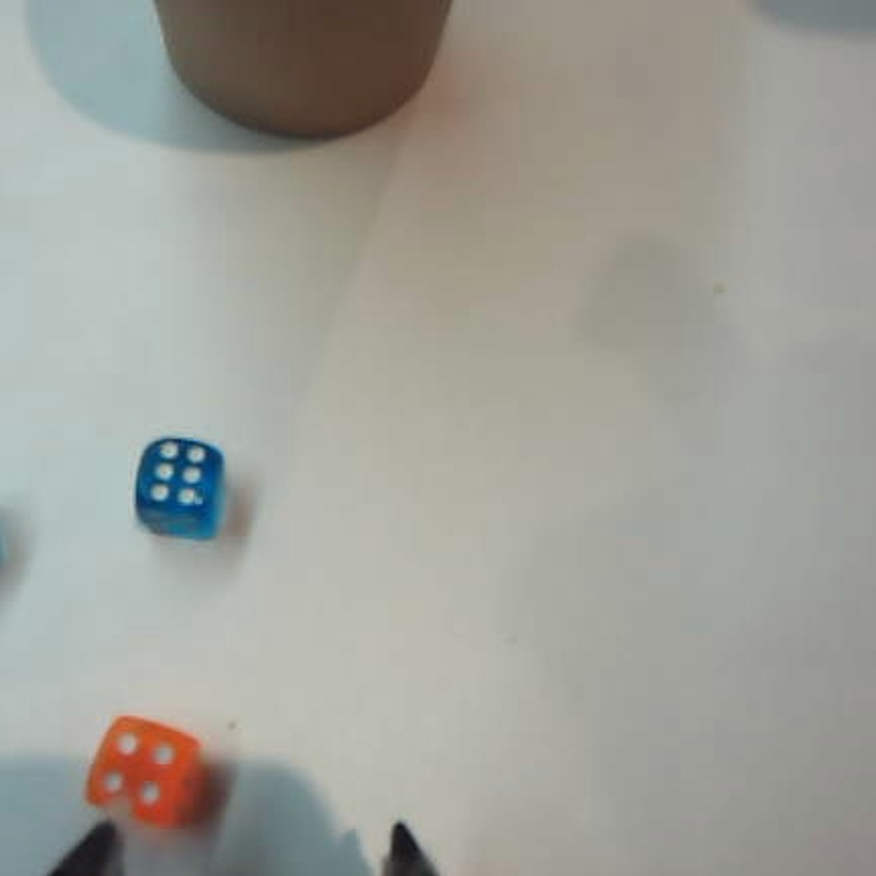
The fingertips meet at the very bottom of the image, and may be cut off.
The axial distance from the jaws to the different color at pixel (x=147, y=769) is 0.8 in.
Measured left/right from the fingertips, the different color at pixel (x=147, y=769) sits 0.6 in to the left.
